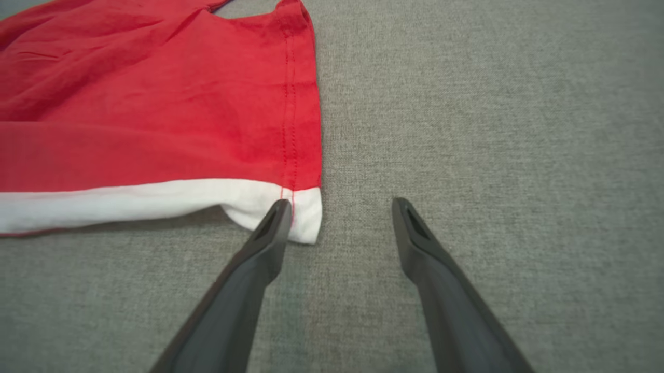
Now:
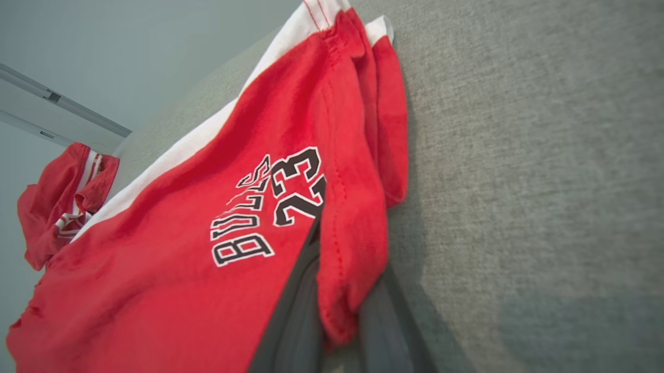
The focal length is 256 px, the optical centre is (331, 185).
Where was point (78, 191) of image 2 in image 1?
out of view
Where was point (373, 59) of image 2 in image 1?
out of view
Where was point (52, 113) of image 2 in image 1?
out of view
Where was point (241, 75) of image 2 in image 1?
out of view
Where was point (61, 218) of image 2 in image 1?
out of view
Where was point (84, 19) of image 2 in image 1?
out of view
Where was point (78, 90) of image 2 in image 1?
out of view
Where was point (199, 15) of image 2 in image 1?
out of view
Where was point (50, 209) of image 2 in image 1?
out of view
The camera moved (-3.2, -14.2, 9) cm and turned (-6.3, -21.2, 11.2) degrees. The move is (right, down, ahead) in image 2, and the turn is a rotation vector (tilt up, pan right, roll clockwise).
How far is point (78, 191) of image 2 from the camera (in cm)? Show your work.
Match in image 1: out of view, so can't triangulate
Depth by eye ≈ 29.0 cm
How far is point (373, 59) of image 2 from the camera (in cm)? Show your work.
Match in image 1: out of view, so can't triangulate
Depth by eye ≈ 11.5 cm
